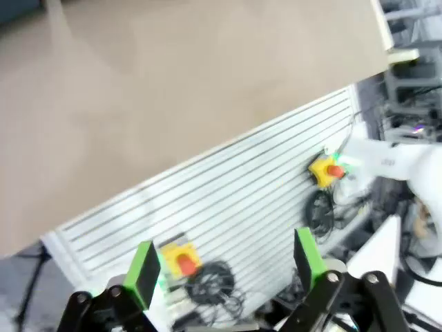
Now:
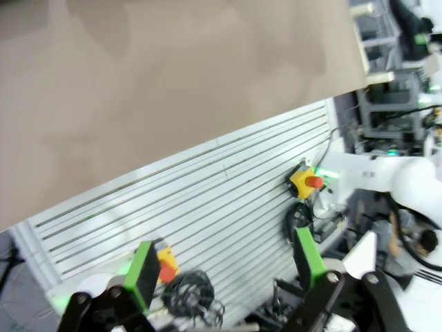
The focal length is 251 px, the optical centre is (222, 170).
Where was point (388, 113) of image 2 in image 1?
[414, 88]
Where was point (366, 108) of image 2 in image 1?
[392, 83]
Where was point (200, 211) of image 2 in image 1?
[222, 205]
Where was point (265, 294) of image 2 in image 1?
[285, 280]
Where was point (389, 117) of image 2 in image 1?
[415, 92]
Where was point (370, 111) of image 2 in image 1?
[397, 86]
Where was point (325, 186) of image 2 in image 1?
[345, 174]
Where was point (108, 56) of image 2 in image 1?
[115, 70]
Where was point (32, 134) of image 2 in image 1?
[51, 154]
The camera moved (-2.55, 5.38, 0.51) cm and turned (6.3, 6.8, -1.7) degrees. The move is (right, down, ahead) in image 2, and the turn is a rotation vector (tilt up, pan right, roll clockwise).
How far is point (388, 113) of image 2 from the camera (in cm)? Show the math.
Same point in image 1: (414, 88)
Lens distortion: too large to triangulate
Estimated depth ≈ 217.2 cm
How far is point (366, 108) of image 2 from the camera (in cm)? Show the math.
Same point in image 1: (392, 83)
Lens distortion: too large to triangulate
Estimated depth ≈ 220.5 cm
